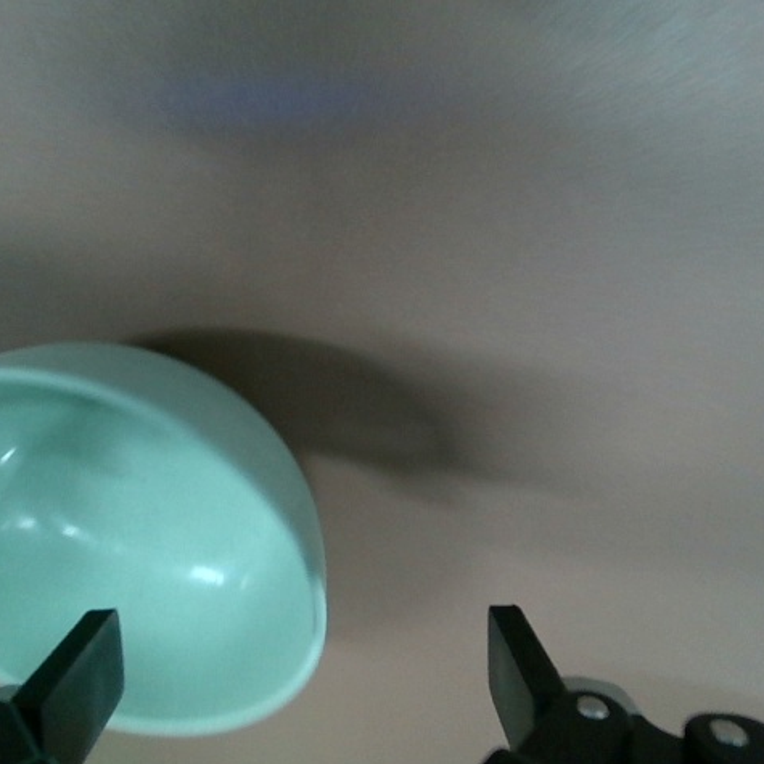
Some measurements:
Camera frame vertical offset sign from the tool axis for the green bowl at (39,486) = Up
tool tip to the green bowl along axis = 5.5 centimeters
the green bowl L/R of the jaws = Left
